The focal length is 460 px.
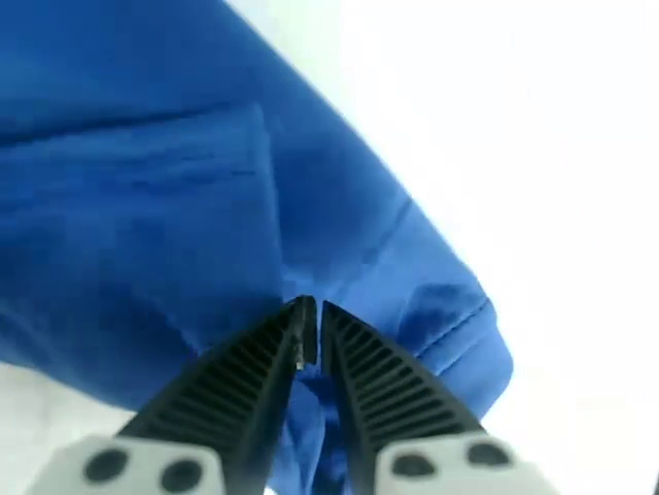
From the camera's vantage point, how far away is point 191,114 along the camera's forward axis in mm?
129

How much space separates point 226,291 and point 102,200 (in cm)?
4.2

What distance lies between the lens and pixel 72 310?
0.431ft

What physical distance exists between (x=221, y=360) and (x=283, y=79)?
0.254ft

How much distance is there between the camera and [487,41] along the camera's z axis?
0.143 m

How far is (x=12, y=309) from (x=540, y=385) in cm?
16.6

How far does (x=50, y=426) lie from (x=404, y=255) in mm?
128

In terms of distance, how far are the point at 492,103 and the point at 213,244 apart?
0.096m

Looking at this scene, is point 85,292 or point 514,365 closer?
point 85,292

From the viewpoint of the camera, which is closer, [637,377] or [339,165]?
[339,165]

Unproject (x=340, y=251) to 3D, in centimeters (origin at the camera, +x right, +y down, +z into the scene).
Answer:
(0.0, 0.1, 13.7)

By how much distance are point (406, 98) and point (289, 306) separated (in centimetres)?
7.3

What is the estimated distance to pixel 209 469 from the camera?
0.231 ft

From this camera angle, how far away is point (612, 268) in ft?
0.515

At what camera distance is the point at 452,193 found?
0.149 m

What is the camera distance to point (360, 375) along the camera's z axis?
99mm

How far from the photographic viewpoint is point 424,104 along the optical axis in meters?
0.144

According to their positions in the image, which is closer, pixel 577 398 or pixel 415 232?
pixel 415 232

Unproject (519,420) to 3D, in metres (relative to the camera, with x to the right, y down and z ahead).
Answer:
(0.063, 0.061, 0.164)

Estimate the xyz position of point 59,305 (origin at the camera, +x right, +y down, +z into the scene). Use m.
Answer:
(-0.079, 0.016, 0.131)

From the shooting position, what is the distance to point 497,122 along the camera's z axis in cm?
14.7
